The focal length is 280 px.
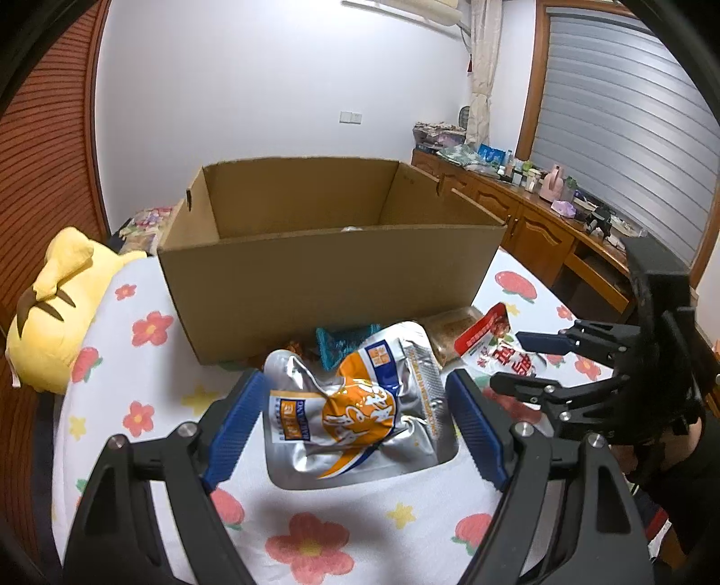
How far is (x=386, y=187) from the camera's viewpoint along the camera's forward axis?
431mm

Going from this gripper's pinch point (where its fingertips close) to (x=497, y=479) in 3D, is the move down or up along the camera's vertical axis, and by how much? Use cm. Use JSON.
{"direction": "down", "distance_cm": 1.8}

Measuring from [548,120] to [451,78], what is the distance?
95.6cm

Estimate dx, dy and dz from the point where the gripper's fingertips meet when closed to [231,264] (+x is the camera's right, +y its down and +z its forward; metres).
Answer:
(-0.082, -0.057, 0.037)

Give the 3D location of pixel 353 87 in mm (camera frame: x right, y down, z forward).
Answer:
(-27, -1569, 1620)

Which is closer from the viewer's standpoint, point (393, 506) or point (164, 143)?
point (393, 506)

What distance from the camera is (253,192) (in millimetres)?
356

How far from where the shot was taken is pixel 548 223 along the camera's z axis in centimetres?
112.9

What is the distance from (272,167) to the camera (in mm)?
346

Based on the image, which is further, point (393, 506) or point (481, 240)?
point (481, 240)

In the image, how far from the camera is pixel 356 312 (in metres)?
0.246

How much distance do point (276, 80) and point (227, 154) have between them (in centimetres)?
64.7

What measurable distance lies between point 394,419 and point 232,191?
1.200ft

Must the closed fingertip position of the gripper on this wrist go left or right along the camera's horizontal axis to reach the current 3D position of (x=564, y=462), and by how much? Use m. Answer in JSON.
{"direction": "right", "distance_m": 0.062}

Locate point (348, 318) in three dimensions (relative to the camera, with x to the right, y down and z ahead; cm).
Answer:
(-0.8, 1.8, 24.8)

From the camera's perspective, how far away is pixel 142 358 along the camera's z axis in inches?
8.29

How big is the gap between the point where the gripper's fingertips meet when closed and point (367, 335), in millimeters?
127

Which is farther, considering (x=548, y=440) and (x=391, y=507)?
(x=391, y=507)

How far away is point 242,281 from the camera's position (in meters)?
0.179

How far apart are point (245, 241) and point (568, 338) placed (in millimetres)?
266

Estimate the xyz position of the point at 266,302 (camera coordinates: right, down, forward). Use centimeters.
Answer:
(-6.9, 0.3, 20.0)

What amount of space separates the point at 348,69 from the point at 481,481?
7.435ft

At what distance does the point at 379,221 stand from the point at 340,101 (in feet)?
5.898

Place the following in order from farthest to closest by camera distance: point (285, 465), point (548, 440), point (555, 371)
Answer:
point (555, 371) → point (285, 465) → point (548, 440)

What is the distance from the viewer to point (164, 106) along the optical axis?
1190mm

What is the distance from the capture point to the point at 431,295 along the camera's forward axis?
27.3 centimetres

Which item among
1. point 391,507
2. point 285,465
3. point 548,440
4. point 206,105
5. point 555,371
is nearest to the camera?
point 548,440
